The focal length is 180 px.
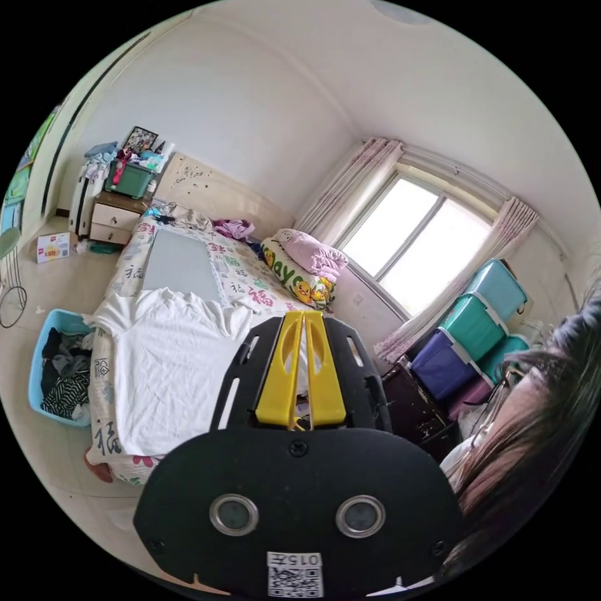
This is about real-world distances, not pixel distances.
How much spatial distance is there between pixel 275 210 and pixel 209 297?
2.171m

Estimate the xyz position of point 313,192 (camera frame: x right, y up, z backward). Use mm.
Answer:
(222, 1887, -2796)

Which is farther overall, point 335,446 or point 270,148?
point 270,148

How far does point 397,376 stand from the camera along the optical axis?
3.848ft

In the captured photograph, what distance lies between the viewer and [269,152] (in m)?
1.995

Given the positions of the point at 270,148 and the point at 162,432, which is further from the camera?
the point at 270,148

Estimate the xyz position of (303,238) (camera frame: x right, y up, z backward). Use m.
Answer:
(0.031, 0.710, -1.986)

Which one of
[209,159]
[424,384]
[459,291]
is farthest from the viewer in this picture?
[209,159]

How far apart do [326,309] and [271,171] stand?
2.136m

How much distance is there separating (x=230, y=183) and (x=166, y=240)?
4.464 ft

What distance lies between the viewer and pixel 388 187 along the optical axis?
2.283m

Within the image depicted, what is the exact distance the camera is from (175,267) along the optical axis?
106.7 cm

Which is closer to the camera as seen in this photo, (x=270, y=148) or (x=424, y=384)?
(x=424, y=384)

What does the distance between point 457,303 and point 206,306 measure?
2017 millimetres

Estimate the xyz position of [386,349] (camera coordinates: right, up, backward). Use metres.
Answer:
(0.878, -0.490, -1.655)

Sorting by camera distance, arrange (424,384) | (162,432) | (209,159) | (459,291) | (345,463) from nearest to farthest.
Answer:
1. (345,463)
2. (162,432)
3. (424,384)
4. (459,291)
5. (209,159)

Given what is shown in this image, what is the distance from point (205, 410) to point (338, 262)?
1.829 metres

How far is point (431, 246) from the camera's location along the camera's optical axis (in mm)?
1891

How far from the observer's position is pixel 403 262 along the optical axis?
210.6cm

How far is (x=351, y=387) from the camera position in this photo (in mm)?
69

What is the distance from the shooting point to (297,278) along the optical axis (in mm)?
1869

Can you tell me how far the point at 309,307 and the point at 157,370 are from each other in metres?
1.589

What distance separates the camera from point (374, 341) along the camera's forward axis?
192.3cm
